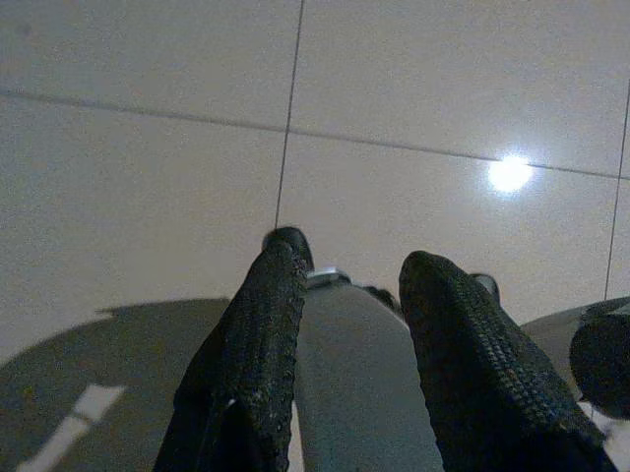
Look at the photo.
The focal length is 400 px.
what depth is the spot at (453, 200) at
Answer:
681 mm.
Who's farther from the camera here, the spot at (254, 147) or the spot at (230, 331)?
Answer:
The spot at (254, 147).
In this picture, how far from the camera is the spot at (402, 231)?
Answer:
670 mm.
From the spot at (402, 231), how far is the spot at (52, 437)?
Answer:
636 mm.
